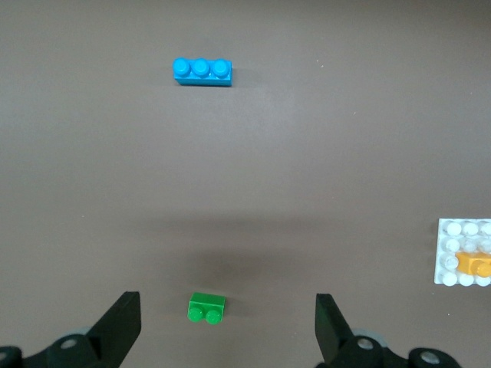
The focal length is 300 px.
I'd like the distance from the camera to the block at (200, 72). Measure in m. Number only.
0.473

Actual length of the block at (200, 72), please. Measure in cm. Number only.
9.3

